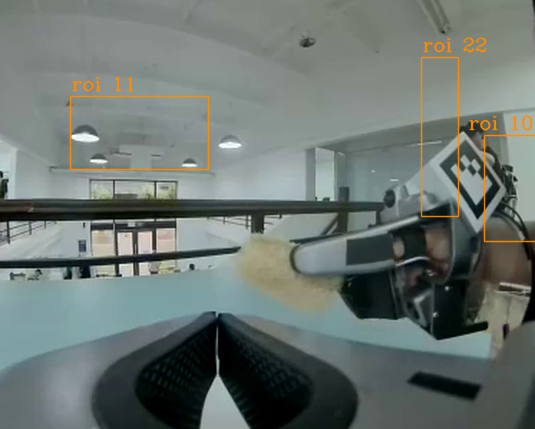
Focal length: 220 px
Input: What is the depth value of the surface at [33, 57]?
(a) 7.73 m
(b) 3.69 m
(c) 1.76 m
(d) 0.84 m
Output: c
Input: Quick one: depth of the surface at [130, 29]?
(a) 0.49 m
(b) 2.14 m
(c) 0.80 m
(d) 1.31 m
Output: b
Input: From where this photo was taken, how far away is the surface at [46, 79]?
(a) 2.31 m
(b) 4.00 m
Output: a
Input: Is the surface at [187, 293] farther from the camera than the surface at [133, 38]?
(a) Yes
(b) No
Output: b
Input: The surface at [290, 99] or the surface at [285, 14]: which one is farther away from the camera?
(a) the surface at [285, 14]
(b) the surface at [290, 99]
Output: b
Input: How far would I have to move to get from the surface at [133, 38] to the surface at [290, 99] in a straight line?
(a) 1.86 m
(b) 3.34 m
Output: b
